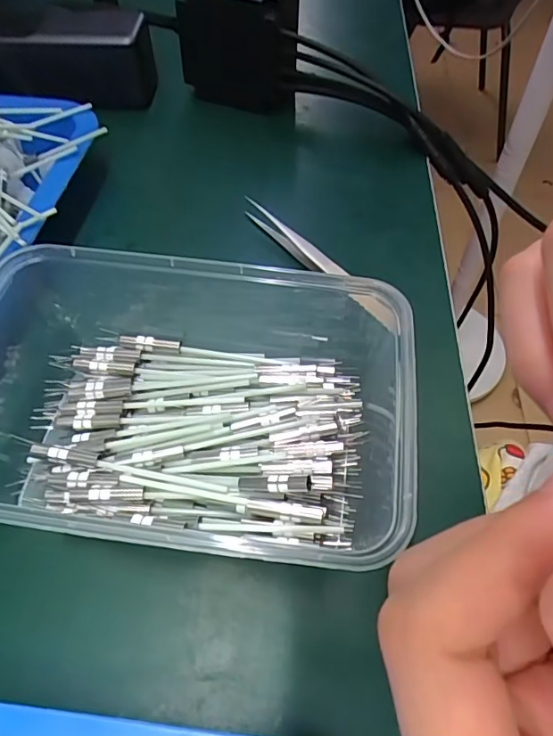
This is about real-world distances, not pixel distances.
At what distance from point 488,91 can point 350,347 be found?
2150 millimetres

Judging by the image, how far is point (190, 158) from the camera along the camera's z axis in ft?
1.198

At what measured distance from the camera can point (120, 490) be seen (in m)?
0.199

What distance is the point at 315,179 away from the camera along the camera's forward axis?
35.7 centimetres

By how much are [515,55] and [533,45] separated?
12.9cm

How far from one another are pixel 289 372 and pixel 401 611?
0.149m

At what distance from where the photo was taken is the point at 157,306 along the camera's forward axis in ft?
0.837

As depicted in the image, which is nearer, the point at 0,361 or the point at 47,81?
the point at 0,361

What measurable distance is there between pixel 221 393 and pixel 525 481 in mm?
261

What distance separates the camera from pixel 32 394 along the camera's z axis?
0.230 meters

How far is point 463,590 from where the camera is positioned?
0.081 m

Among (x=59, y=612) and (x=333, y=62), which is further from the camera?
(x=333, y=62)

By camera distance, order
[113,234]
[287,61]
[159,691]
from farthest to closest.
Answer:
[287,61], [113,234], [159,691]

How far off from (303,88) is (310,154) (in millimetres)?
50

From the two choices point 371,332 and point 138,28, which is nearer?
point 371,332

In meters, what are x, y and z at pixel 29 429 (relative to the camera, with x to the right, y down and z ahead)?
(-0.108, 0.027, 0.223)

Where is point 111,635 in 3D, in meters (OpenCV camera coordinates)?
(-0.061, 0.098, 0.188)

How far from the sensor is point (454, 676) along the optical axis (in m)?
0.078

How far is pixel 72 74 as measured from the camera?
378mm

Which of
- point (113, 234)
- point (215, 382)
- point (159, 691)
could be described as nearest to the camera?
point (159, 691)

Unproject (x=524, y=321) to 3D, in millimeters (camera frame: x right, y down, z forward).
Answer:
(51, -10, 104)

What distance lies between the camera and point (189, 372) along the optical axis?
0.764 ft

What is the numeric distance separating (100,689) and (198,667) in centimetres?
3.5
